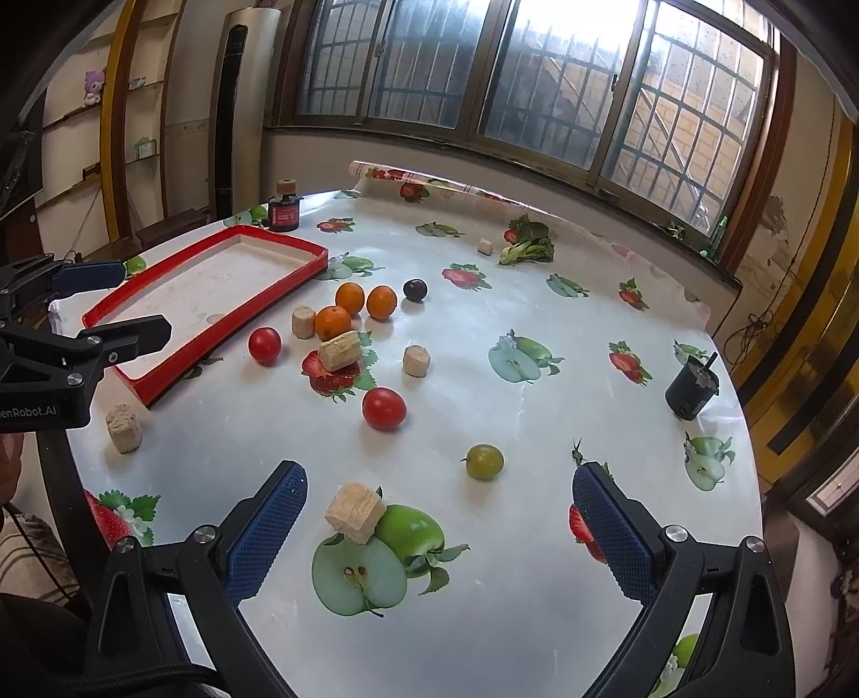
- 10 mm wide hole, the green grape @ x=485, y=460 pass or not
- No
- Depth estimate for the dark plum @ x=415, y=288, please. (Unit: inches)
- 15.0 in
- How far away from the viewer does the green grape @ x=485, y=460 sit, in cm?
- 22.8 cm
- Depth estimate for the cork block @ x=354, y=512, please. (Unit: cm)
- 17.6 cm
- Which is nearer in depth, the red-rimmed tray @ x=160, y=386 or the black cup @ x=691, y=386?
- The red-rimmed tray
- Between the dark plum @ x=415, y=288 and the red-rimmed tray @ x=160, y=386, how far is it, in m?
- 0.294 m
